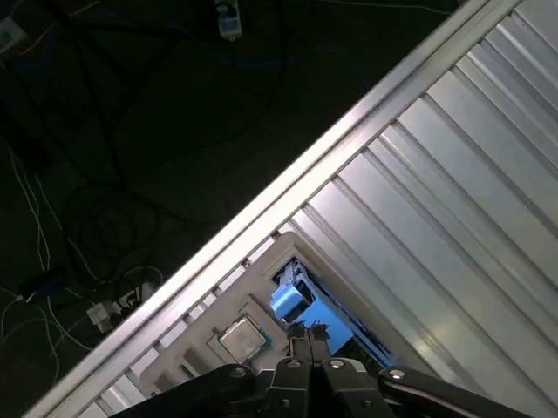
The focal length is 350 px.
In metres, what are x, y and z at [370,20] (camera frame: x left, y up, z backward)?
(-0.311, 0.650, -1.153)

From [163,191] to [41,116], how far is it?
1.616ft

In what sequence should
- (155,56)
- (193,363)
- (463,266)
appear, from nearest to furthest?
(193,363), (463,266), (155,56)

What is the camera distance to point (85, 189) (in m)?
1.158

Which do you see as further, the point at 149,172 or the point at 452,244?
the point at 149,172

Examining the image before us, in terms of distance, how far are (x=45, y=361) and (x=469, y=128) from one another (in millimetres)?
1432

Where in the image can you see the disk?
(301, 306)

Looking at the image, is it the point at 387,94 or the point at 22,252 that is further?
the point at 22,252

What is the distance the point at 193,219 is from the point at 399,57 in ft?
2.878

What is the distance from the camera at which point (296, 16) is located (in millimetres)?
1153

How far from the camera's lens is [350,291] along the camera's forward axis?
1.067 ft

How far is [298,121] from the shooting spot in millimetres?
1149

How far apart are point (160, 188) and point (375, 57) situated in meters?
0.844

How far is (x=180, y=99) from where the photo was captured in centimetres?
114.8

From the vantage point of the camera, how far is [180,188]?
114.9 centimetres

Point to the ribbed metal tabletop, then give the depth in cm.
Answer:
[453,200], 33.0 cm

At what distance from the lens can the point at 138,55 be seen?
1.143 meters

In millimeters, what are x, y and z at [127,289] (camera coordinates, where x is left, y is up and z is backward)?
(511, -259, -1160)

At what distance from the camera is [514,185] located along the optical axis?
329mm
